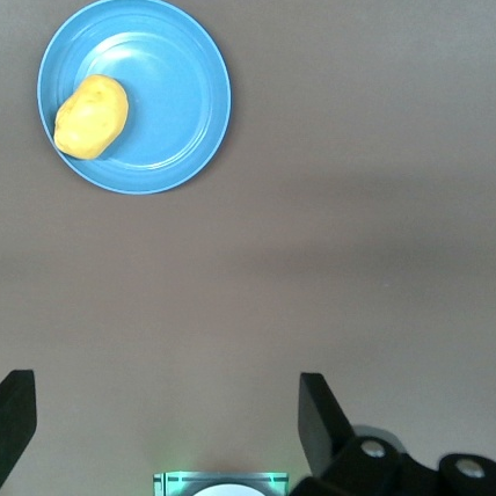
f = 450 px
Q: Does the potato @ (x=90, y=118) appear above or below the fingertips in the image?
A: Above
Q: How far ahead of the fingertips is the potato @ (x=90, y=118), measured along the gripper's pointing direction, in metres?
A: 0.298 metres
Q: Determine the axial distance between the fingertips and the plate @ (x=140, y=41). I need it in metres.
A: 0.328 metres
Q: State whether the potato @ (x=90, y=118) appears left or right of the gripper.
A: Left
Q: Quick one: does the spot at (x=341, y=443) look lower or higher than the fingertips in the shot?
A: Lower
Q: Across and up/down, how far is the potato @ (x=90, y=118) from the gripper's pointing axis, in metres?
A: 0.095 metres to the left, 0.126 metres up
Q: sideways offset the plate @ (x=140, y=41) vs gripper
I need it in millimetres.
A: 49 millimetres to the left
